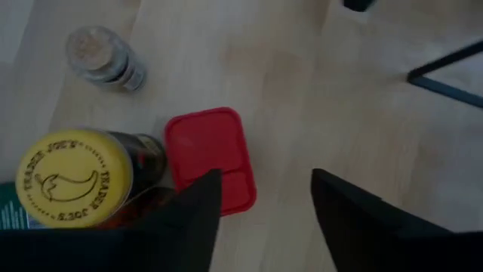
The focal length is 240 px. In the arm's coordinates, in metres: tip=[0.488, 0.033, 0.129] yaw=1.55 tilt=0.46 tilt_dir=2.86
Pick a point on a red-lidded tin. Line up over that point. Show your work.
Red-lidded tin: pixel (210, 157)
Going straight down, the gripper lands at: (253, 172)
Offset right in the image ~ -0.026 m
Offset up in the image ~ 0.009 m
Image right, in the arm's axes = (cos(yaw), sin(yaw)) = (cos(1.55), sin(1.55)) = (0.021, 1.000)
Image up, in the arm's axes = (-sin(yaw), cos(yaw)) = (-1.000, 0.021)
Move = offset right * image right + offset up * image up = -0.026 * (0.021, 1.000) + 0.009 * (-1.000, 0.021) = (-0.010, -0.026) m
Target = tip + move = (0.488, 0.033) + (-0.010, -0.026) = (0.478, 0.007) m
Distance to move = sqrt((-0.010)**2 + (-0.026)**2) = 0.028 m
Lined up to begin with (within 0.02 m)? 0.028 >= 0.02, so no
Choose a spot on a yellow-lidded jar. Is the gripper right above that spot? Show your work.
Yellow-lidded jar: pixel (74, 176)
Going straight down, the gripper lands at: (253, 172)
Offset right in the image ~ -0.088 m
Offset up in the image ~ 0.000 m
Image right, in the arm's axes = (cos(yaw), sin(yaw)) = (cos(1.55), sin(1.55)) = (0.021, 1.000)
Image up, in the arm's axes = (-sin(yaw), cos(yaw)) = (-1.000, 0.021)
Move = offset right * image right + offset up * image up = -0.088 * (0.021, 1.000) + 0.000 * (-1.000, 0.021) = (-0.002, -0.088) m
Target = tip + move = (0.488, 0.033) + (-0.002, -0.088) = (0.486, -0.055) m
Distance to move = sqrt((-0.002)**2 + (-0.088)**2) = 0.088 m
Lined up (within 0.02 m)? 0.088 >= 0.02, so no
